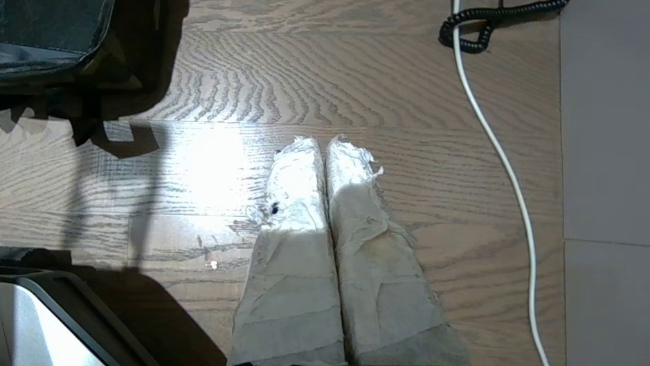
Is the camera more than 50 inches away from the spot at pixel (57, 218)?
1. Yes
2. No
2
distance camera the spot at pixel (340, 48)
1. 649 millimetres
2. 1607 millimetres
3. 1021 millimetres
1
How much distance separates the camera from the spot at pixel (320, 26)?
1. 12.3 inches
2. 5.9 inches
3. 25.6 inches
3
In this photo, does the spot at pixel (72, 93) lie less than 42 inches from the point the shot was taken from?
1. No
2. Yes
2
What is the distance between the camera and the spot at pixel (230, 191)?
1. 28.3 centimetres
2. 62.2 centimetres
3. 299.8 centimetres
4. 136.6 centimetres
2
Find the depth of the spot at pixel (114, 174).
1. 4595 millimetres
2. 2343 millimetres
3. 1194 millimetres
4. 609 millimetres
4
